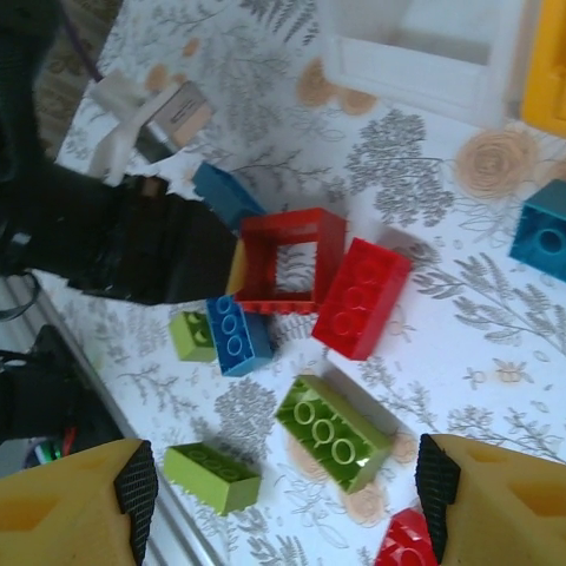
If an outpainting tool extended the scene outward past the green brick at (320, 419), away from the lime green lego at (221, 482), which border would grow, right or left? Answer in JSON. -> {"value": "right"}
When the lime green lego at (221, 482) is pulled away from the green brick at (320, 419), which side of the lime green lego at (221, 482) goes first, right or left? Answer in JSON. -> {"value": "left"}
